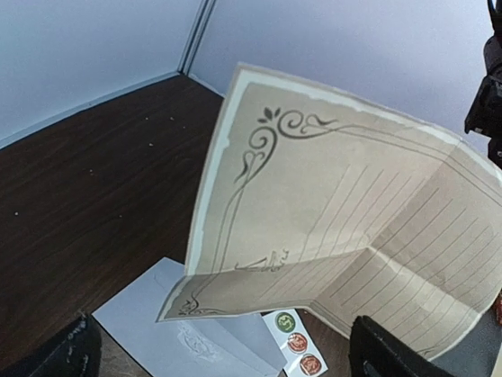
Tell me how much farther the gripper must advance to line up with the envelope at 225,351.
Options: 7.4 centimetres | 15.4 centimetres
15.4 centimetres
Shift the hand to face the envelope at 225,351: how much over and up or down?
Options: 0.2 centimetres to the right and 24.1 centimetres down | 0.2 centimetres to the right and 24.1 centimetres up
0.2 centimetres to the right and 24.1 centimetres down
